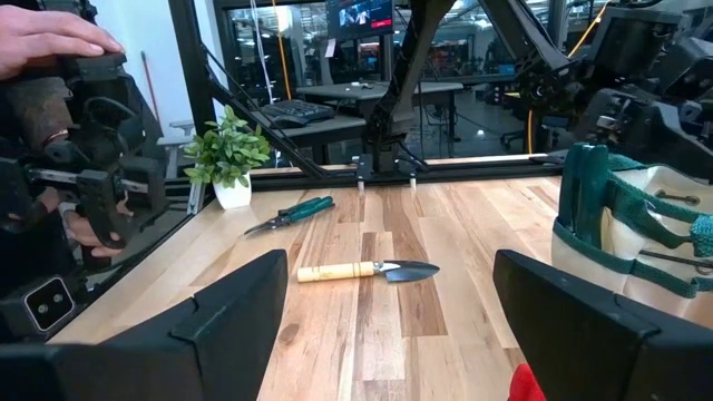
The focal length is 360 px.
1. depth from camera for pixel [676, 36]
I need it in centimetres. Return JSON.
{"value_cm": 35.8}
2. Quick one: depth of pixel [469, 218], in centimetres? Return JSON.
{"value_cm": 57.6}
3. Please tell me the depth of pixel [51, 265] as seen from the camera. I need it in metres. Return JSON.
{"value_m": 0.411}
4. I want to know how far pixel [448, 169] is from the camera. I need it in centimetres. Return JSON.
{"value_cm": 78.7}
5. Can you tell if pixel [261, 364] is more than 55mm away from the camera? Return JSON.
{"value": true}
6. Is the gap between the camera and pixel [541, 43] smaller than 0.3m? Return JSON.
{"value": false}
